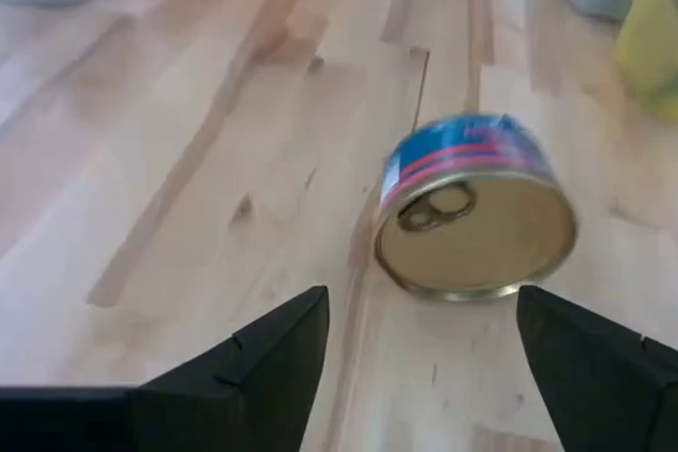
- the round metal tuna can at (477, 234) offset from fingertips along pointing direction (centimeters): 6.5
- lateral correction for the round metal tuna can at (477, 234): right
